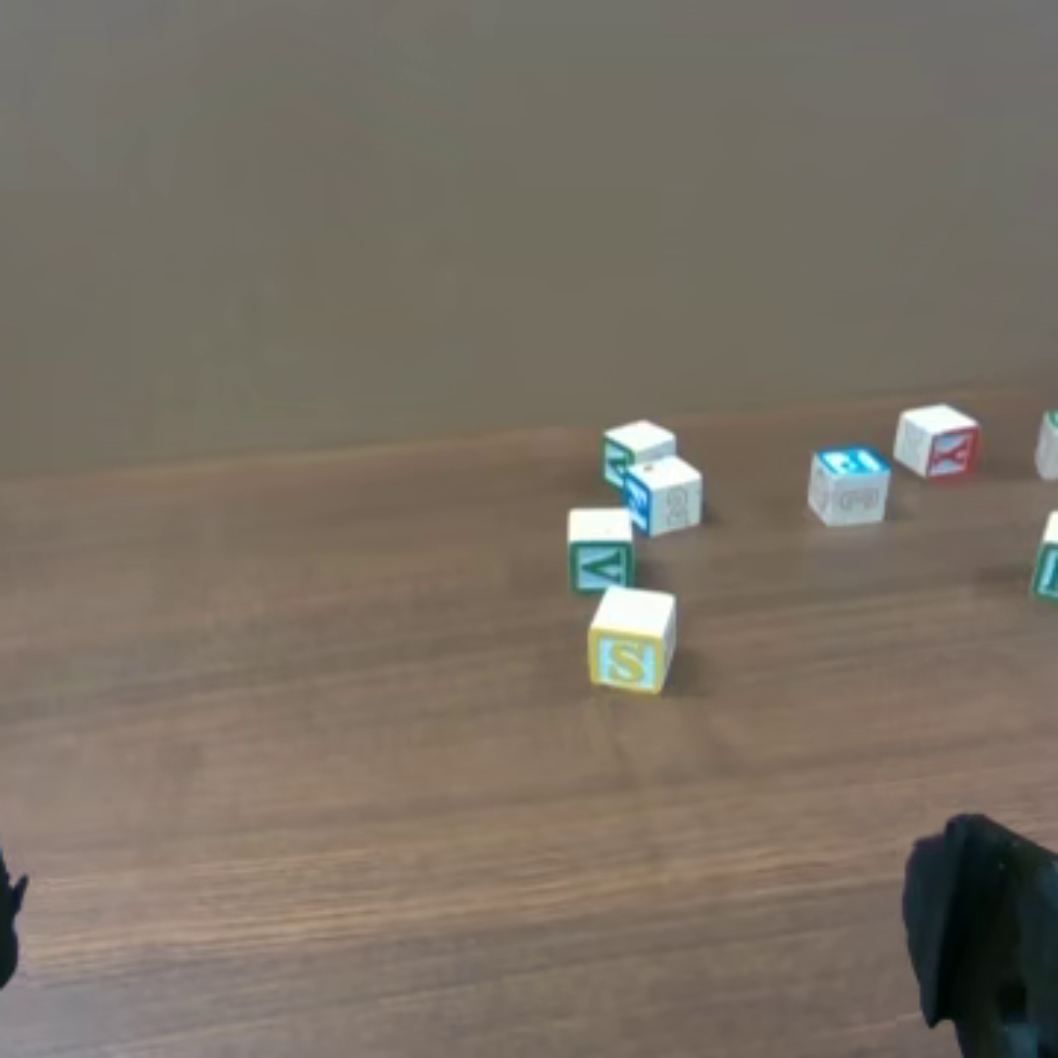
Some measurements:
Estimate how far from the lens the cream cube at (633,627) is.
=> 38.0 centimetres or so.
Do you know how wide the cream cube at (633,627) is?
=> It measures about 3.4 centimetres.
